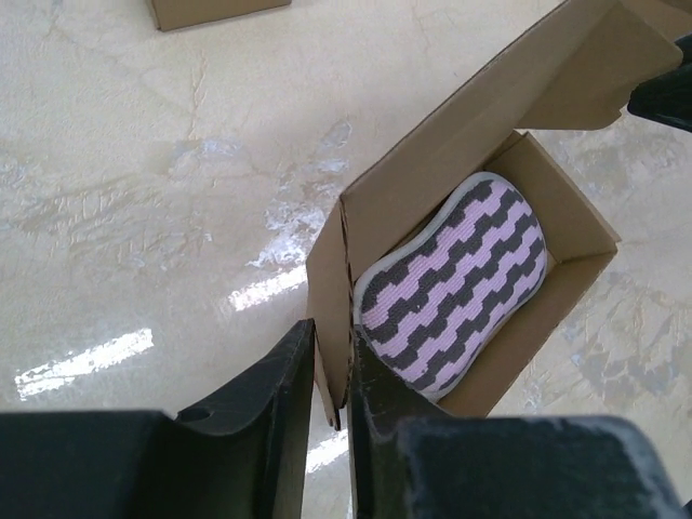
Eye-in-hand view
Point (518, 22) or point (169, 271), which one's closer?
Answer: Point (169, 271)
Compute the depth of point (203, 223) in camera coordinates. In inches, please.
Answer: ~9.8 inches
Please tell me the depth of point (36, 287) as seen from the camera. In inches, please.
Answer: ~8.7 inches
Point (289, 270) from point (518, 22), distance? In inches, please.
Answer: ~11.0 inches
How far off is point (289, 270) from whoever took this picture? In inches, please.
Answer: ~10.1 inches
In this picture, how far from the camera is point (182, 56)? In inches, please.
Answer: ~10.5 inches
Give me the depth of point (390, 55). In inches, please.
Answer: ~12.0 inches
